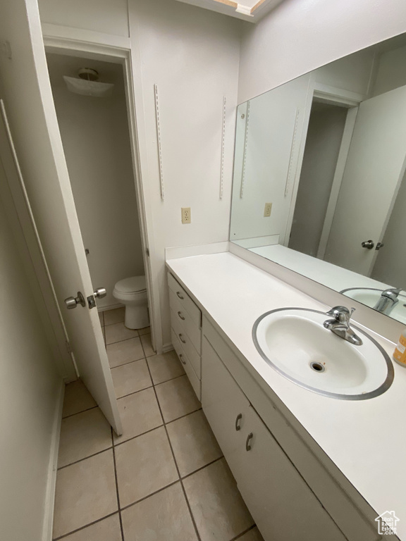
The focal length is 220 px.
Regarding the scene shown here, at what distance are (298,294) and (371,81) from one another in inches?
36.0

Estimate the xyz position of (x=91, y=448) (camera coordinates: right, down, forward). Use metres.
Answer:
(-0.61, 0.98, 1.20)

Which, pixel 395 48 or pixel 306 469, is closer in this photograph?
pixel 306 469

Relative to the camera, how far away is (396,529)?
377 mm

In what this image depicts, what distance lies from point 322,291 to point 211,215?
94 cm

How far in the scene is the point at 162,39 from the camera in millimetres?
1194

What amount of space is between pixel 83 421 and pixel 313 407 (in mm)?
1378

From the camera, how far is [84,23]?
1050 mm

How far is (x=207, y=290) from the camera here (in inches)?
46.3

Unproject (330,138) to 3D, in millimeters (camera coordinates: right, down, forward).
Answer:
(595, -615, 1019)

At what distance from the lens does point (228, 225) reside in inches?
68.9

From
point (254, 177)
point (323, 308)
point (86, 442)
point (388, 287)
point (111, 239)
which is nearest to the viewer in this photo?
point (388, 287)

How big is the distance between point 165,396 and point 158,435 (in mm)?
252

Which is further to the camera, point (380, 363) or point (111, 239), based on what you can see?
point (111, 239)

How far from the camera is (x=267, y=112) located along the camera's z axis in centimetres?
134

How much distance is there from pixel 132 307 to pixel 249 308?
1433 mm

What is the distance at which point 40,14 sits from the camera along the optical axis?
1.00 m

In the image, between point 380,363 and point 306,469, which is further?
point 380,363

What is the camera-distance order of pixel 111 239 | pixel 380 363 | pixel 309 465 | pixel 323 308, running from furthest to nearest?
pixel 111 239 → pixel 323 308 → pixel 380 363 → pixel 309 465

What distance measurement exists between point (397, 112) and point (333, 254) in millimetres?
567

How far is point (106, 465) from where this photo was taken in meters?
1.13

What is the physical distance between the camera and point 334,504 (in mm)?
487

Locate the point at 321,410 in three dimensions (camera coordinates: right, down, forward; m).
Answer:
(0.31, 0.37, 0.58)
